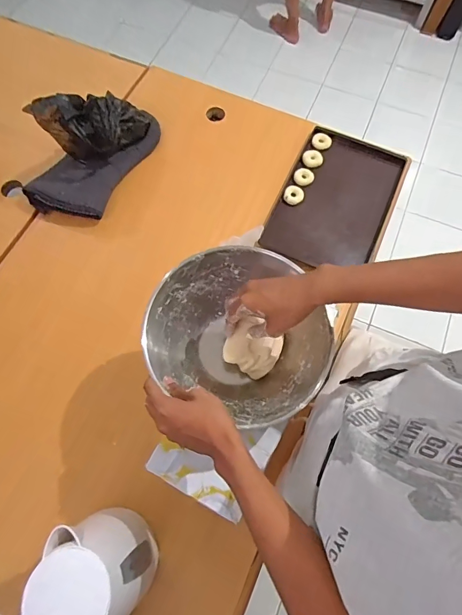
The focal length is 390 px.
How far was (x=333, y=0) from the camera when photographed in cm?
203.5

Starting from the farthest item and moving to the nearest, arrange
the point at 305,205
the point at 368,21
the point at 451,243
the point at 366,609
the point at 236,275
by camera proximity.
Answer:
1. the point at 368,21
2. the point at 451,243
3. the point at 305,205
4. the point at 236,275
5. the point at 366,609

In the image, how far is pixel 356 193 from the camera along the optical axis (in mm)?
927

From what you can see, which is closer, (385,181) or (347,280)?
(347,280)

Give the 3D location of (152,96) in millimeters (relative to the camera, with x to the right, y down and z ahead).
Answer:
(-188, -507, 936)

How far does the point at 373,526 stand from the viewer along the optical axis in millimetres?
317

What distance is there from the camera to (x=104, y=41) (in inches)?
81.86

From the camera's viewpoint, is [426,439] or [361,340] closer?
[426,439]

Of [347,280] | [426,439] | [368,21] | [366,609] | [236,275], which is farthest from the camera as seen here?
[368,21]

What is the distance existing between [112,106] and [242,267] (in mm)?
492

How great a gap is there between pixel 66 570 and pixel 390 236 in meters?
1.686

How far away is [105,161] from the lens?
86.1 cm

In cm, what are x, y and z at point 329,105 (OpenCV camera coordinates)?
(50.9, -104.1, 201.3)

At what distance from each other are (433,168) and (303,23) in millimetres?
1007

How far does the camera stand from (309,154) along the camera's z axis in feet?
3.069

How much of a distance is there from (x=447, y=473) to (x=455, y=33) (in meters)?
2.529

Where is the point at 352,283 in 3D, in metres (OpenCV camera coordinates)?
(0.145, -0.029, 0.467)

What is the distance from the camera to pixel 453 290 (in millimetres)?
424

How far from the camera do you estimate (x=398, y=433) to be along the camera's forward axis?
0.366 m

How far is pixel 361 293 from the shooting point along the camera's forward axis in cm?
46.5

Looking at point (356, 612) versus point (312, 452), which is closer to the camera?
point (356, 612)

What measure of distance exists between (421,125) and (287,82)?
70.1cm

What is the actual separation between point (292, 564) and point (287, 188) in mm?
748
